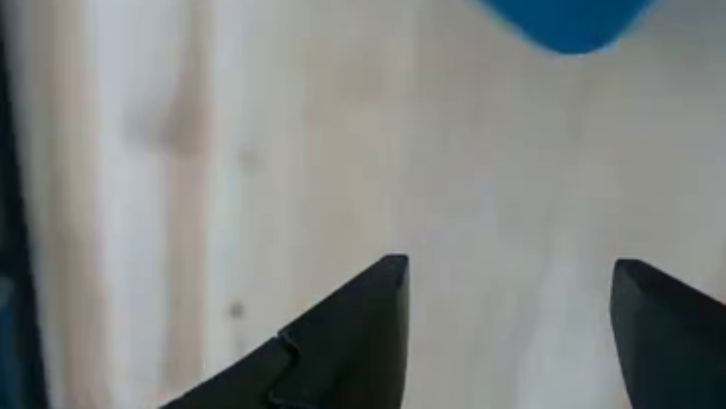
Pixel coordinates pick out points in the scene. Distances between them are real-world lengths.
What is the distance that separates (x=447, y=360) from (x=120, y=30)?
0.203m

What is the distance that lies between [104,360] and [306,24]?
21.9 cm

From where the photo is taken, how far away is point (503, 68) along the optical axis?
240 millimetres

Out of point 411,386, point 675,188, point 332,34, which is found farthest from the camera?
point 411,386

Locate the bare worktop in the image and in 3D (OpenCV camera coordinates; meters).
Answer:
[479,156], at (0.047, -0.019, 0.256)

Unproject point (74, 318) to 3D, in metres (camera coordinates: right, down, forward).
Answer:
(-0.147, 0.059, 0.364)

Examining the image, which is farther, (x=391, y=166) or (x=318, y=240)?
(x=318, y=240)

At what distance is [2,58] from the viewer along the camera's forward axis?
31.2cm

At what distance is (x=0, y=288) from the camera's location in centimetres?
34.9

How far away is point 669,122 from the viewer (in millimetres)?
226

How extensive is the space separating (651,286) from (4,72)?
1.021 feet

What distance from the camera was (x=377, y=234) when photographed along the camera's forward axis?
285 mm

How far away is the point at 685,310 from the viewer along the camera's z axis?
8.0 centimetres

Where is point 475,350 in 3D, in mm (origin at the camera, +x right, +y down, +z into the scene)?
(52, 66, 291)

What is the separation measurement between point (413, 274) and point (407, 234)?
1.9 cm

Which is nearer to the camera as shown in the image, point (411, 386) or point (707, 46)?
point (707, 46)

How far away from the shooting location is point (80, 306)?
35.9 cm

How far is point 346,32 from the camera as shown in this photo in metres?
0.256
